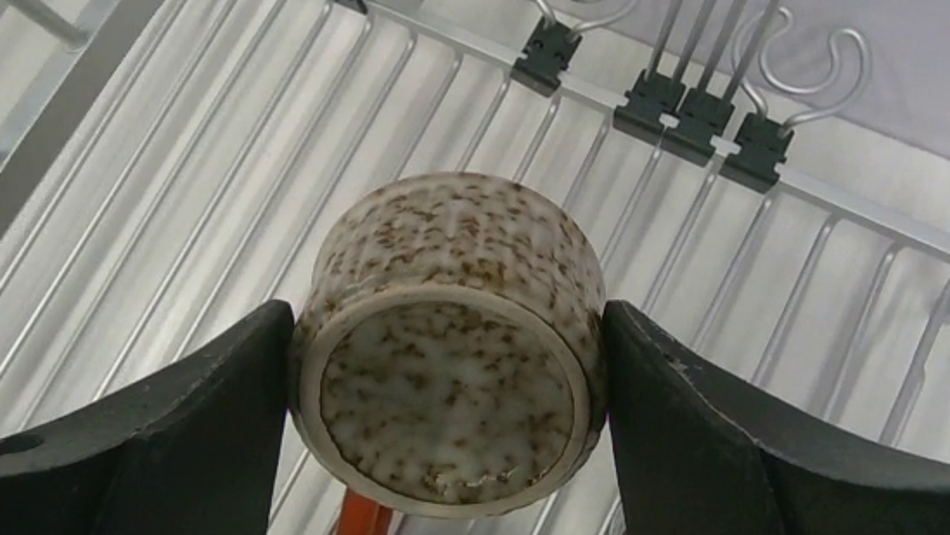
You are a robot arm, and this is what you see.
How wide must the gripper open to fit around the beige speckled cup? 5.8 centimetres wide.
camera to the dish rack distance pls Roughly 35.4 centimetres.
